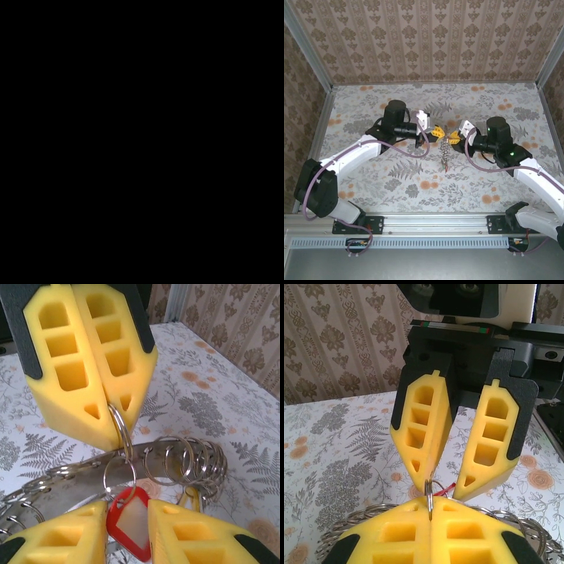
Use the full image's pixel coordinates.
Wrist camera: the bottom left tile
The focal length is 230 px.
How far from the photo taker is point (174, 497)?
34.5 centimetres

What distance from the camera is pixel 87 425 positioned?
80mm

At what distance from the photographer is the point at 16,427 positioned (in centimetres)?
38.9

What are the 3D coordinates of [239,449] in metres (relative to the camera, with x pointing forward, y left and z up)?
(0.428, -0.183, -0.048)

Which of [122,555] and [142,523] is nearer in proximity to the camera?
[142,523]

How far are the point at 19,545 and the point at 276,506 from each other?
0.398 m

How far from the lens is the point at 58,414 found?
8.3 cm

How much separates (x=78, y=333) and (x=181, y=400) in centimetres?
43.2

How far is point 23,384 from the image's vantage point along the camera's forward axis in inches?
18.38

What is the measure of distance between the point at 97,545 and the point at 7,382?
19.64 inches

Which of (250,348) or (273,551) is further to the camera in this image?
(250,348)

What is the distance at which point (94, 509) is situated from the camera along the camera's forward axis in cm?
8.0

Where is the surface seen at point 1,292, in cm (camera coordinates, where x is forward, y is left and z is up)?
(7.7, 4.9, 4.7)

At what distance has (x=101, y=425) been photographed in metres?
0.080

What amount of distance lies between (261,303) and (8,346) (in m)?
0.630

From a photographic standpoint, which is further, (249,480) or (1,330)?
(249,480)

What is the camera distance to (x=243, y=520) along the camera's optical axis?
1.106ft
